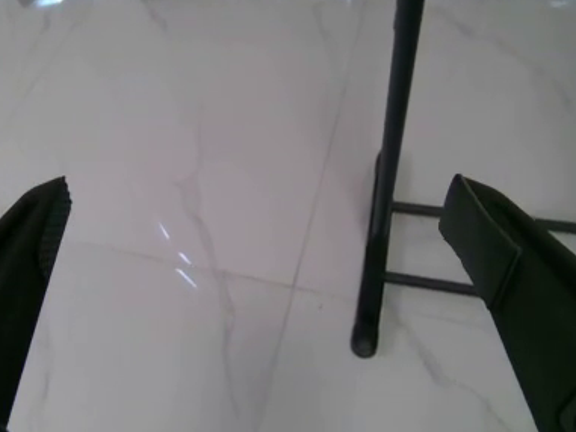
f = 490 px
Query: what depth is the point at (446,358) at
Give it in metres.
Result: 0.806 m
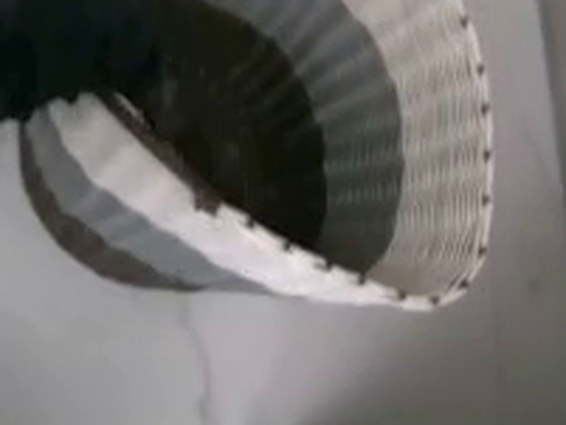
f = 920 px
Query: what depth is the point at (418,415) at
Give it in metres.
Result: 1.280 m
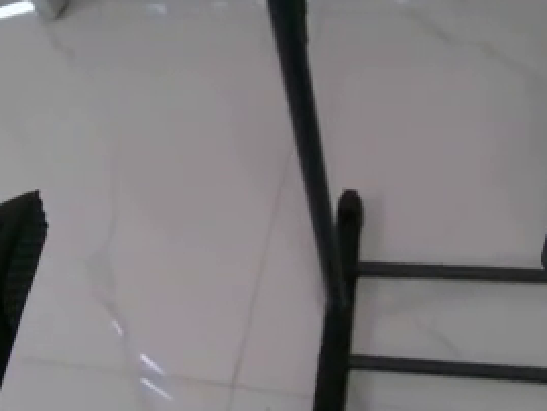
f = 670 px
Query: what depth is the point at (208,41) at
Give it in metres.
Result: 1.345 m
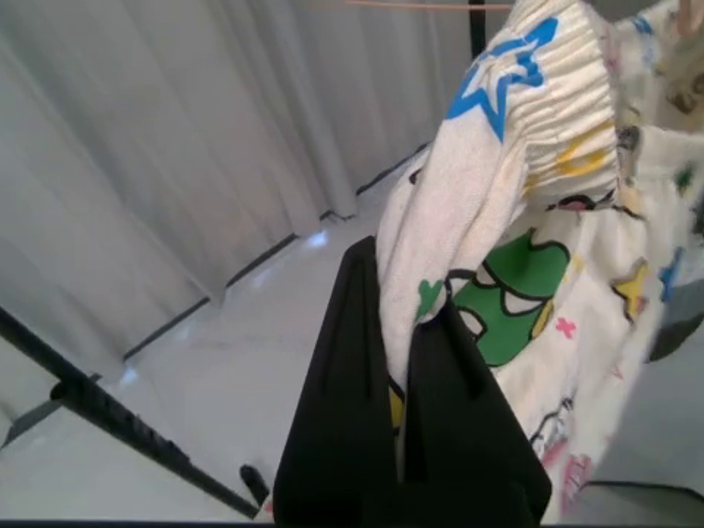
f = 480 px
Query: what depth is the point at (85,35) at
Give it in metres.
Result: 1.035 m
